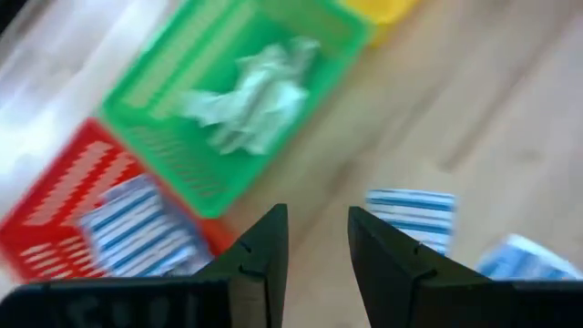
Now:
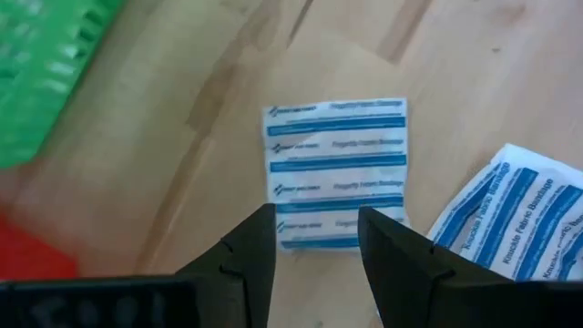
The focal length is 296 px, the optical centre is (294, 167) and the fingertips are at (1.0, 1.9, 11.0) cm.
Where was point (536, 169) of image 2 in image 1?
[532, 252]
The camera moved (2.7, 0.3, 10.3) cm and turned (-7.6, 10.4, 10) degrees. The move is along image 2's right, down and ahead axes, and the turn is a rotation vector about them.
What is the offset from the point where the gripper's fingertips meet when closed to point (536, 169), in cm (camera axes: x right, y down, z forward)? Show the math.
Match in image 1: (532, 252)
Lens distortion: small
Without the rotation = (532, 252) rotated by (7.6, -10.4, -10) degrees = (457, 171)
Shift in x = 457 - 536 = -79 px
Pixels from centre = 457 - 294 = 163 px
Depth = (focal length * move right - pixels from centre * move ahead) / shift = (296 * 2.7 - 163 * 10.3) / (-79) = (799.2 - 1678.9) / (-79) = -879.7 / (-79) = 11.1 cm
Right of the camera = (x - centre x) * depth / focal length = (536 - 294) * 11.1 / 296 = 9.1 cm
Down from the camera = (y - centre y) * depth / focal length = (169 - 167) * 11.1 / 296 = 0.1 cm
From the fingertips = (right, down, depth) - fingertips = (9.1, 0.1, 11.1) - (1.0, 1.9, 11.0) = (8.1, -1.8, 0.1) cm
Between the fingers? no
